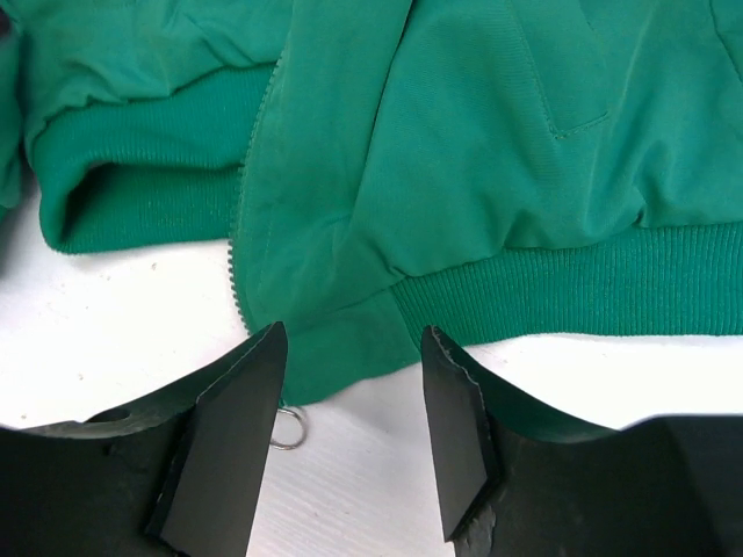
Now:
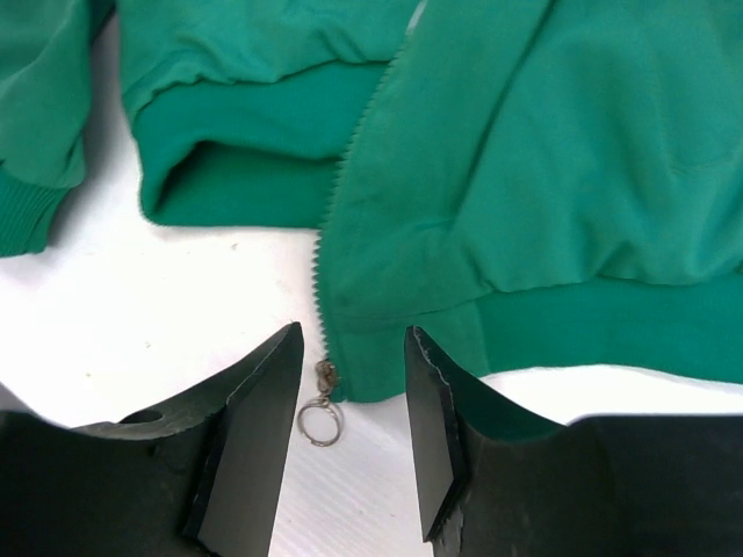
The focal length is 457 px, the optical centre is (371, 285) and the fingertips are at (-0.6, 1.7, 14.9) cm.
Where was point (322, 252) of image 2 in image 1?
[235, 261]
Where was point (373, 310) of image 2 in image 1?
[296, 311]
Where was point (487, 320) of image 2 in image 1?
[405, 307]
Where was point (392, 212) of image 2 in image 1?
[297, 213]
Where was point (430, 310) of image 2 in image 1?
[345, 304]
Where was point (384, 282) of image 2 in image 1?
[297, 283]
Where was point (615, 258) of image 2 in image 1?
[517, 228]
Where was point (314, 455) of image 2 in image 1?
[278, 458]
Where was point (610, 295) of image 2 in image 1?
[520, 266]
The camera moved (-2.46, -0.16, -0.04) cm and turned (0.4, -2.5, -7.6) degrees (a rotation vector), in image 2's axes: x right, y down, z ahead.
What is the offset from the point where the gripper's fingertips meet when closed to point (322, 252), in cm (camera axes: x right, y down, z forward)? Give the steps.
Same point in image 1: (235, 261)
Lens distortion: small
With the camera's turn undone = (235, 261) rotated by (-0.4, 2.5, 7.6) degrees = (261, 248)
Parallax in x = 261 - 322 = -61 px
Pixels from centre = 261 - 371 = -110 px
Depth = (focal length · move right - pixels from centre · move ahead) / parallax = (457 · (-2.46) - (-110) · (-0.04)) / (-61) = (-1124.22 - 4.4) / (-61) = -1128.62 / (-61) = 18.5 cm
Right of the camera = (x - centre x) · depth / focal length = (322 - 371) · 18.5 / 457 = -2.0 cm
Down from the camera = (y - centre y) · depth / focal length = (252 - 285) · 18.5 / 457 = -1.3 cm
From the fingertips = (right, down, depth) - fingertips = (-2.0, -1.3, 18.5) - (-0.6, 1.7, 14.9) = (-1.4, -3.0, 3.6) cm
If I closed now, would that point be between the fingertips? no
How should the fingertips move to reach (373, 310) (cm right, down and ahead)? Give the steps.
Same point in image 1: (296, 311)
Lens distortion: small
With the camera's turn undone = (296, 311) rotated by (-0.4, 2.5, 7.6) degrees = (313, 305)
Parallax in x = 313 - 373 = -60 px
Pixels from centre = 313 - 371 = -58 px
Depth = (focal length · move right - pixels from centre · move ahead) / parallax = (457 · (-2.46) - (-58) · (-0.04)) / (-60) = (-1124.22 - 2.32) / (-60) = -1126.54 / (-60) = 18.8 cm
Right of the camera = (x - centre x) · depth / focal length = (373 - 371) · 18.8 / 457 = 0.1 cm
Down from the camera = (y - centre y) · depth / focal length = (310 - 285) · 18.8 / 457 = 1.0 cm
From the fingertips = (right, down, depth) - fingertips = (0.1, 1.0, 18.8) - (-0.6, 1.7, 14.9) = (0.7, -0.7, 3.9) cm
If I closed now, would that point be between the fingertips? no
